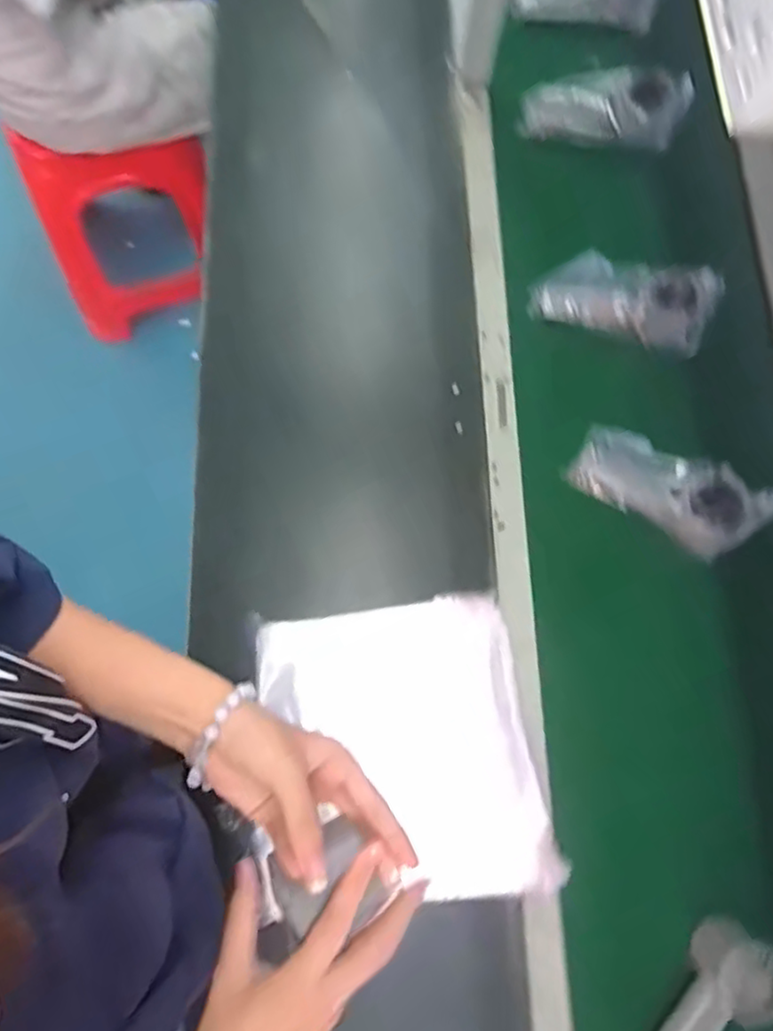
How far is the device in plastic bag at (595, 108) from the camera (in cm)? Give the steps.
Edge pixels: (521, 100), (688, 111)
Physical span ≈ 19.6 cm
Span in pixels = √((688 - 521)² + (111 - 100)²) = 167 px
Focal length ≈ 650 px
Depth = focal length × physical span / span in pixels = 650 × 19.6 / 167 = 76.3 cm
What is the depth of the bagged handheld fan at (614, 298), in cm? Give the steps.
Edge pixels: (542, 278), (712, 318)
Physical span ≈ 18.8 cm
Span in pixels = √((712 - 542)² + (318 - 278)²) = 175 px
Depth = focal length × physical span / span in pixels = 650 × 18.8 / 175 = 69.8 cm
